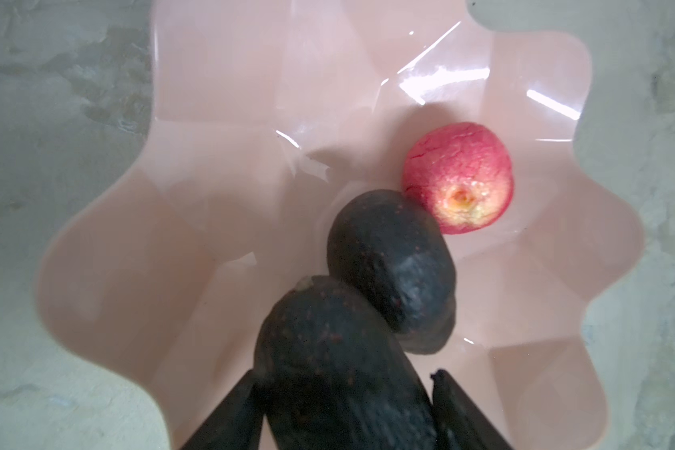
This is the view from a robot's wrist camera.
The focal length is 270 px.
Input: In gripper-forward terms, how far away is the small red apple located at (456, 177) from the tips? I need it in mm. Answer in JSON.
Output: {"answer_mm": 67}
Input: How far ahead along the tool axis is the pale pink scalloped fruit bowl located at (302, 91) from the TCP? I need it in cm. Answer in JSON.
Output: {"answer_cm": 9.0}
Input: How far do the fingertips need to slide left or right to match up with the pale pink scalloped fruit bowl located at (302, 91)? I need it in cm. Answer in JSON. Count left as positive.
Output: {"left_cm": 2.5}
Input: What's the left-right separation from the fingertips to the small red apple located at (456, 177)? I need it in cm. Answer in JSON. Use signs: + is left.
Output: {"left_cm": -5.2}
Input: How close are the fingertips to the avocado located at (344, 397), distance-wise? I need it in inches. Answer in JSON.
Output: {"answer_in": 1.1}
